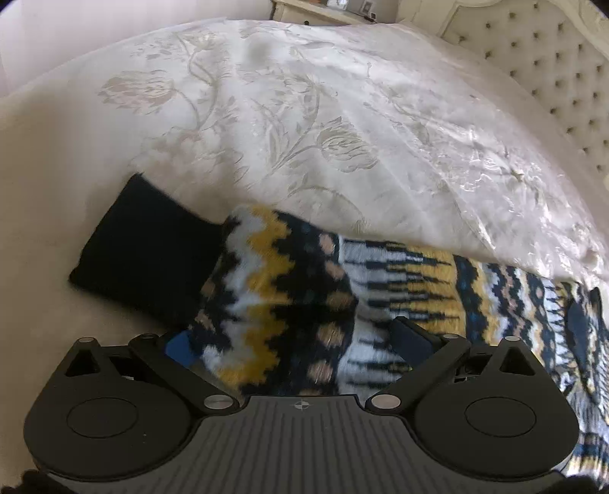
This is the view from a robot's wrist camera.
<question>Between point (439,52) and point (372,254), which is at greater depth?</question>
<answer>Point (439,52).</answer>
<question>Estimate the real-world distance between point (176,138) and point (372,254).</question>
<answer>5.7 inches.</answer>
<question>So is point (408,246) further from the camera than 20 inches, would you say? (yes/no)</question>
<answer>No.</answer>
